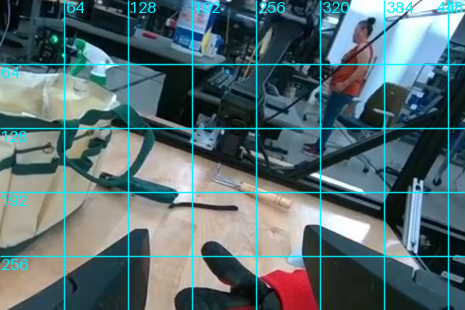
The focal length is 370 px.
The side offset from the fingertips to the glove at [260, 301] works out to 0.049 m right.
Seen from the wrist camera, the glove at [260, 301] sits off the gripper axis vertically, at 0.149 m down.
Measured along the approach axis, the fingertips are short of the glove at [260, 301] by 0.157 m.
